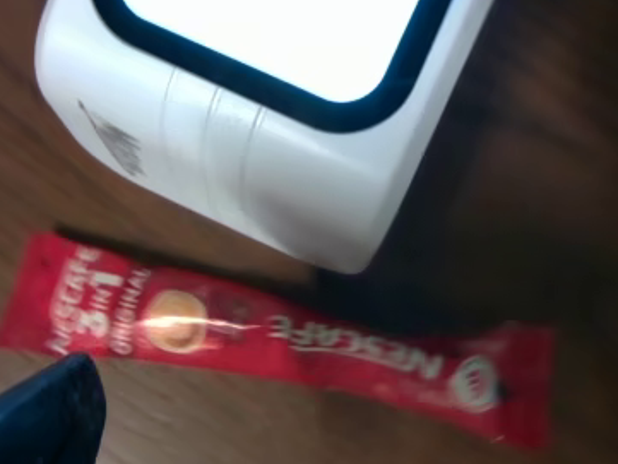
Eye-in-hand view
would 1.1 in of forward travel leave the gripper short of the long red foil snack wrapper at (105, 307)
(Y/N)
Y.
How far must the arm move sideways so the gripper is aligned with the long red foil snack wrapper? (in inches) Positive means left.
+2.8
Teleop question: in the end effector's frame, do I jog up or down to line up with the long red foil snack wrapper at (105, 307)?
down
